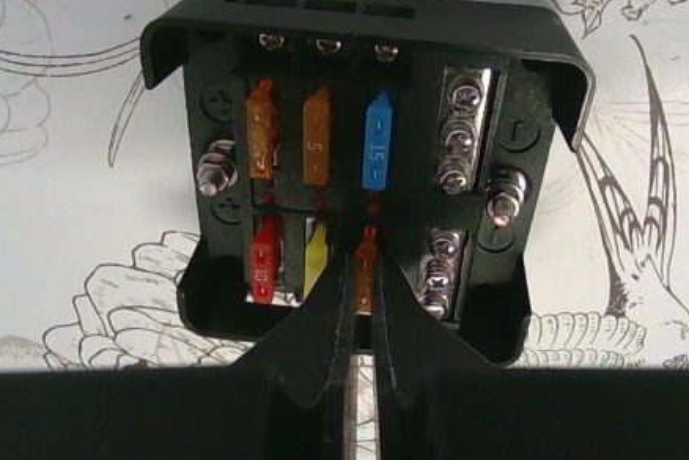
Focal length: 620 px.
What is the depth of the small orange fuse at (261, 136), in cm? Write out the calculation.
Physical size: about 2.2 cm
Opposite edges: (261, 82), (261, 178)
Apparent size = 178 - 82 = 96 px
Depth = focal length * physical size / apparent size = 620 * 2.2 / 96 = 14.2 cm
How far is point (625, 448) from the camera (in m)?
0.031
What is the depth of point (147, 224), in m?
0.186
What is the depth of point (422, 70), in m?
0.126
